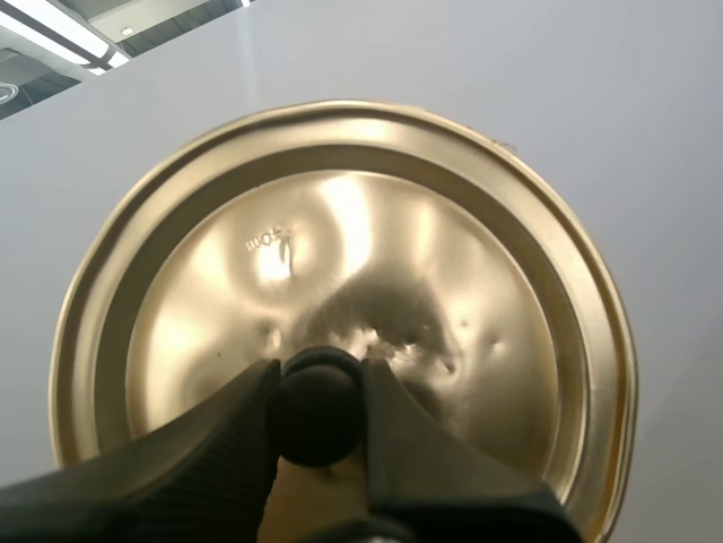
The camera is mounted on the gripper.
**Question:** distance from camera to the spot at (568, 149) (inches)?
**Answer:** I'd say 15.1 in.

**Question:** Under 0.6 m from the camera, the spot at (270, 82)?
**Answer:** Yes

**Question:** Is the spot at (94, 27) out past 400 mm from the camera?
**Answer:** Yes

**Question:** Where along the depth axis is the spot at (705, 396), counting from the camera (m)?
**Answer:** About 0.450 m from the camera.

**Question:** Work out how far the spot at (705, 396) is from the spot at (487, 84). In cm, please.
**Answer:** About 38.9 cm, straight-line.

